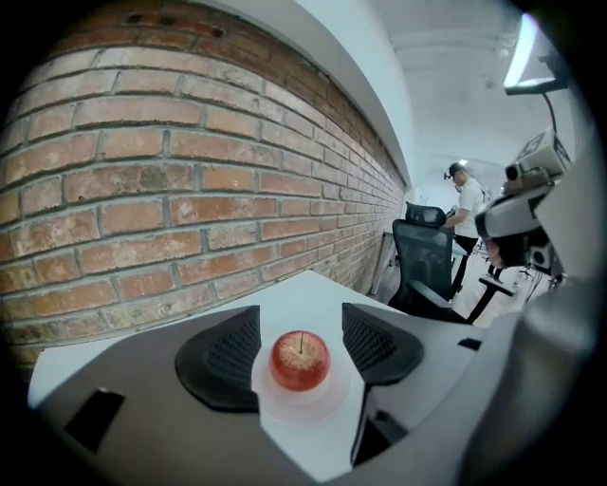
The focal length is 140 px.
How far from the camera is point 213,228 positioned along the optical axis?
0.252 m

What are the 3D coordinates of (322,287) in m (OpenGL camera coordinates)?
(0.059, -0.137, -0.405)

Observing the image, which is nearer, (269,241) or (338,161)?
(269,241)

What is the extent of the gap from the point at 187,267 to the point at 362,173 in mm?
817

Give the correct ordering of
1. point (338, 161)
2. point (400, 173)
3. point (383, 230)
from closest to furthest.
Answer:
1. point (338, 161)
2. point (383, 230)
3. point (400, 173)

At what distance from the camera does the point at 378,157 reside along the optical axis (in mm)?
849

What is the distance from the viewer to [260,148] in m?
0.279

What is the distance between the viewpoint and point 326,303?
338mm

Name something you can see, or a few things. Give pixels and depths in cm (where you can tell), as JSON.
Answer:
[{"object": "plate", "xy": [306, 405]}, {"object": "apple", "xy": [300, 359], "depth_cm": 13.5}, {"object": "person", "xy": [464, 205]}]

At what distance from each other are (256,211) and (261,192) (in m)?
0.045

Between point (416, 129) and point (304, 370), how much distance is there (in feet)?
11.741

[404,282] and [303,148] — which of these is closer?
[303,148]

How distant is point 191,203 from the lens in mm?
211

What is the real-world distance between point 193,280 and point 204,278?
0.022 m

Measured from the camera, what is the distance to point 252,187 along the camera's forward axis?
0.293 meters

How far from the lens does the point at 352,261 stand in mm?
835

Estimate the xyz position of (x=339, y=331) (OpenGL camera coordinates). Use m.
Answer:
(0.073, -0.184, -0.255)

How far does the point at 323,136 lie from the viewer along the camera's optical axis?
415 mm
